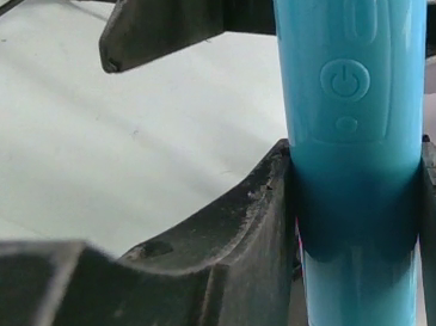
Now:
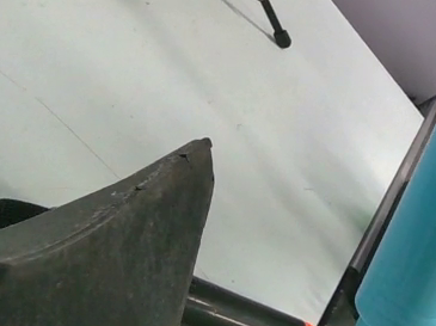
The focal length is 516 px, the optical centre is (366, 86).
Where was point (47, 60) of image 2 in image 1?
out of view
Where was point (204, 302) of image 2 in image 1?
hidden
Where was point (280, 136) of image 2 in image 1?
[184, 130]
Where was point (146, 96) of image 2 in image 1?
[23, 132]
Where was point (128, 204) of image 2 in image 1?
on the gripper
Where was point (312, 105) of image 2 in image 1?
[214, 90]
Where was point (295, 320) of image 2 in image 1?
hidden
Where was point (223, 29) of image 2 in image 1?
hidden
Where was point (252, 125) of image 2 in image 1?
[151, 128]
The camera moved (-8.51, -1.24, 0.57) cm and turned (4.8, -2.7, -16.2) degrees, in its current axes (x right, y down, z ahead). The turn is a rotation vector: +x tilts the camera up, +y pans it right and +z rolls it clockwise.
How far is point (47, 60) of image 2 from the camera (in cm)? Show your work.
Same point in image 1: out of view, so can't triangulate
Estimated depth ≈ 38.0 cm
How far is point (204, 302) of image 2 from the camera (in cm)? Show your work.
Same point in image 1: hidden, so can't triangulate
Estimated depth ≈ 34.4 cm
